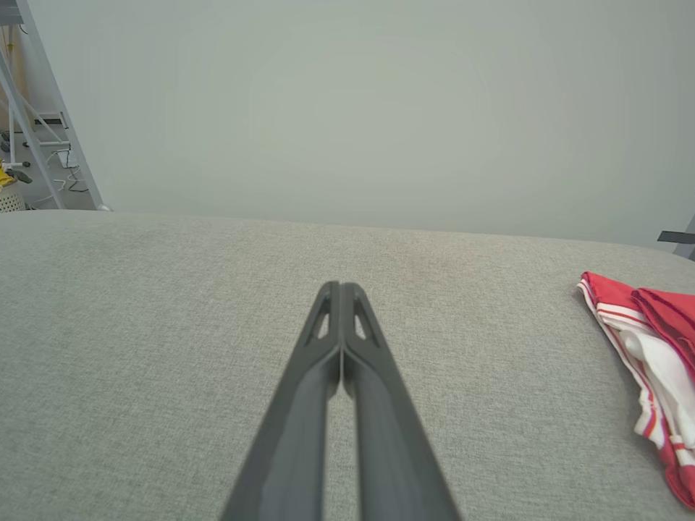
Along the viewing direction, how far away is pixel (117, 393)?
A: 0.09 m B: 0.15 m C: 0.24 m
Answer: C
Would you say pixel (643, 100) is behind pixel (4, 206), depth-wise, from the camera's view?
A: No B: Yes
Answer: A
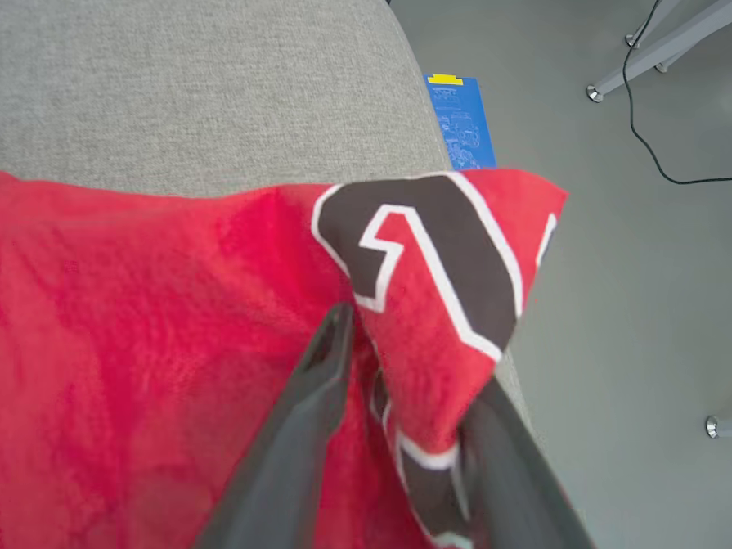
Along the viewing direction, how far away is the floor near (672, 295)?
A: 0.86 m B: 1.45 m
Answer: A
Would you say pixel (43, 191) is behind pixel (367, 137), depth-wise, from the camera's view?
A: Yes B: No
Answer: B
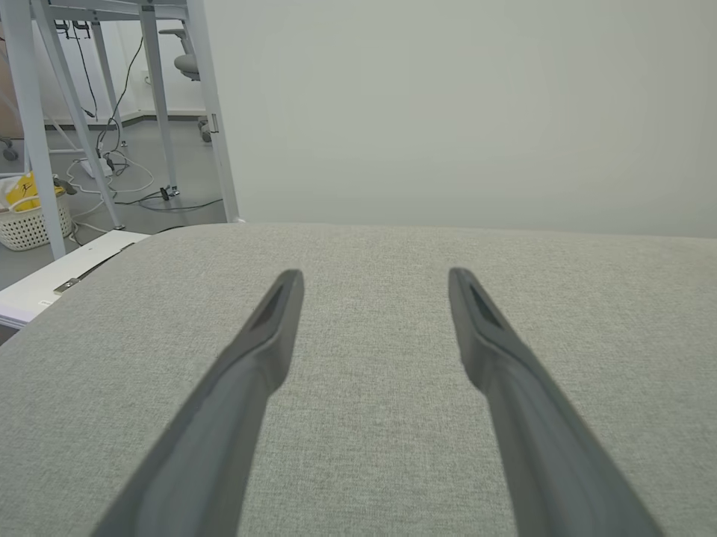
Along the viewing direction, how far away is the white lattice basket near (21, 223)?
A: 1.16 m B: 5.12 m C: 2.44 m
Answer: A
Would you say pixel (550, 328) is behind pixel (613, 439), depth-wise, from the camera's view?
A: No B: Yes
Answer: B
